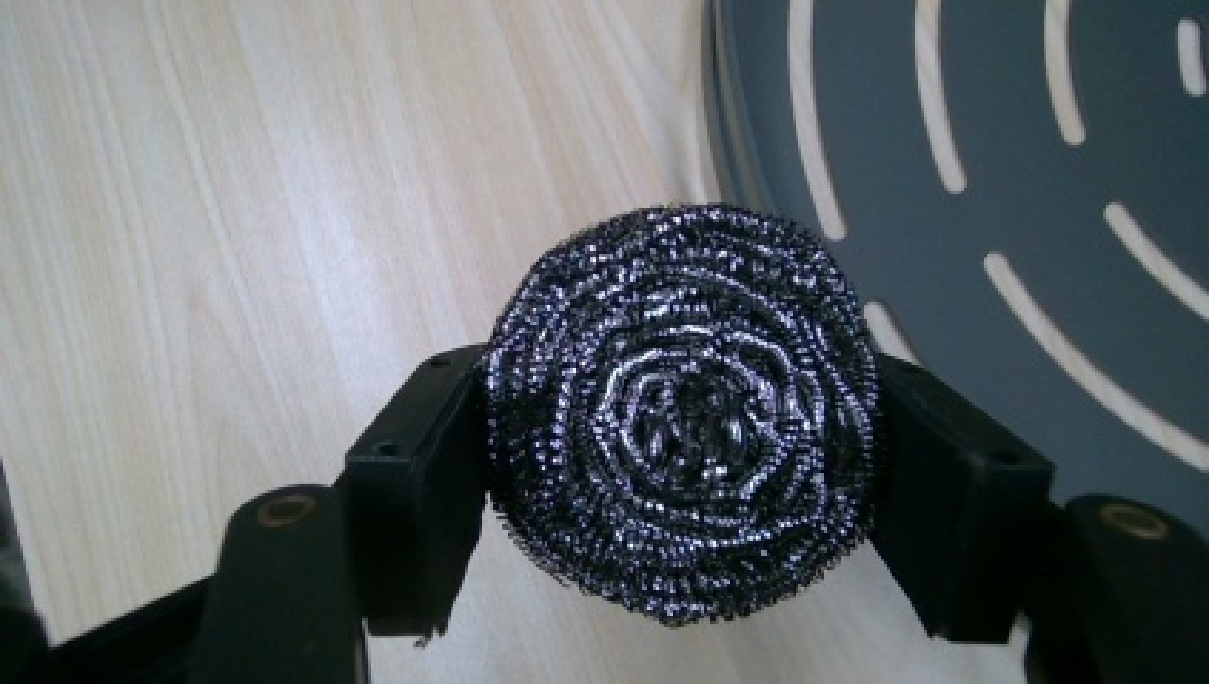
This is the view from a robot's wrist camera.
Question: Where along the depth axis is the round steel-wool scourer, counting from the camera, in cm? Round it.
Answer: 7

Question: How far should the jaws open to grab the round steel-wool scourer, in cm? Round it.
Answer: 5

